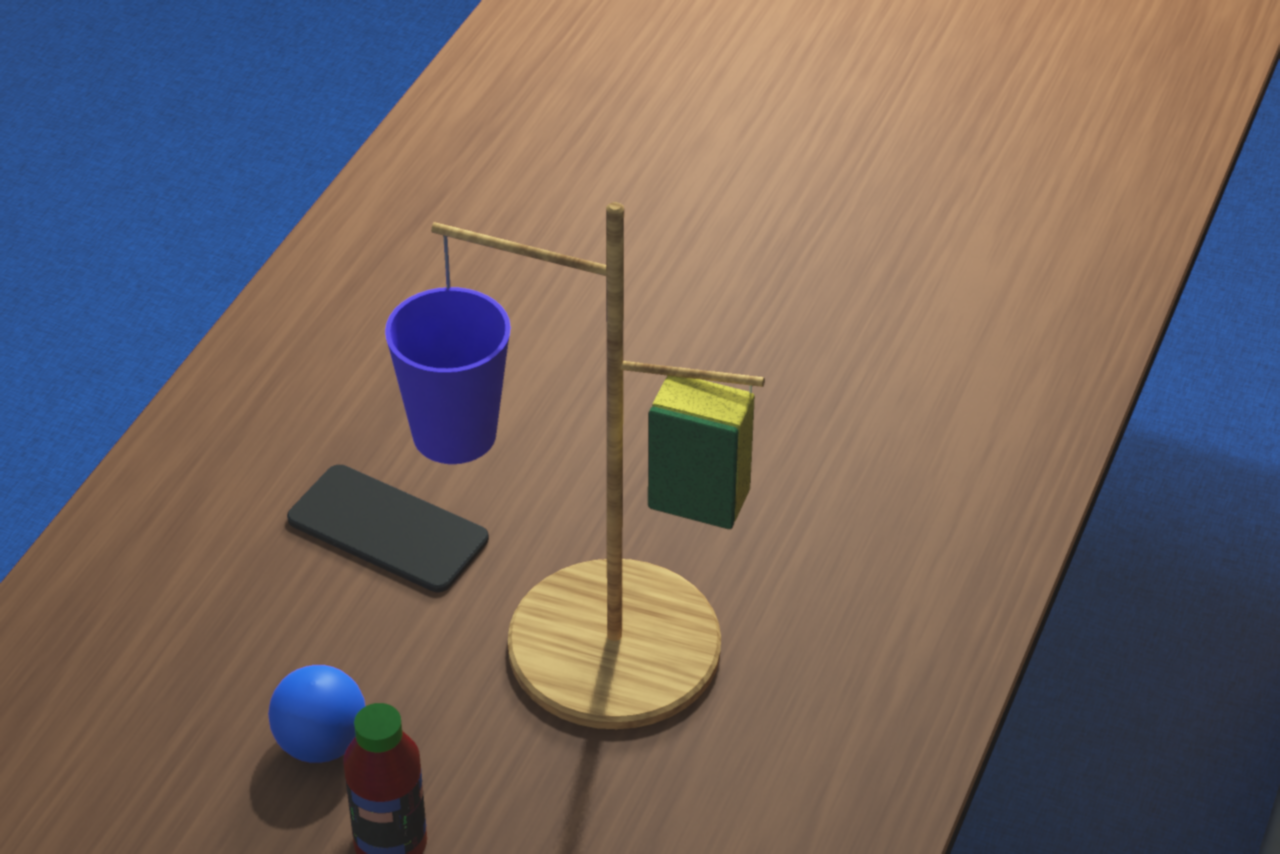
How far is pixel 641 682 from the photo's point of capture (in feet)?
5.700

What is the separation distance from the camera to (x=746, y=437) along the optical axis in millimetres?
1564

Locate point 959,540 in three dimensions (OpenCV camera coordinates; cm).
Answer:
(24.1, 8.6, 185.6)

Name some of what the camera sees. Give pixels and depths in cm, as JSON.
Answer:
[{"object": "ball", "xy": [315, 713], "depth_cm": 165.7}, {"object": "cup", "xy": [452, 396], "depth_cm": 154.5}]

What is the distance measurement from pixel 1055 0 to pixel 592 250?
57.5cm

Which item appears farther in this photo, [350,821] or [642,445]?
[642,445]

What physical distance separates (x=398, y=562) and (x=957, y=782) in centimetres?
44.3

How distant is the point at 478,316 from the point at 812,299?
1.725 ft

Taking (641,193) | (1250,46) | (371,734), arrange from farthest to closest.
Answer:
(1250,46)
(641,193)
(371,734)

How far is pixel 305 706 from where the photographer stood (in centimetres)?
165.8

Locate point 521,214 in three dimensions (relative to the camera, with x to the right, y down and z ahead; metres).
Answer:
(-0.102, -0.184, 2.123)

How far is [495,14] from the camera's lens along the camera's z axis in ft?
7.650

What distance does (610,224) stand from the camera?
1.490 m

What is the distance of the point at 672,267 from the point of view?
207.5 cm

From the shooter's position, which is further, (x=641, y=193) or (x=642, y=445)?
(x=641, y=193)

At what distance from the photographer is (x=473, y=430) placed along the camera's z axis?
1.578m

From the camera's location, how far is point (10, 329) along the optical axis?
340.0 cm

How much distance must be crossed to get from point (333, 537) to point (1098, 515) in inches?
61.39
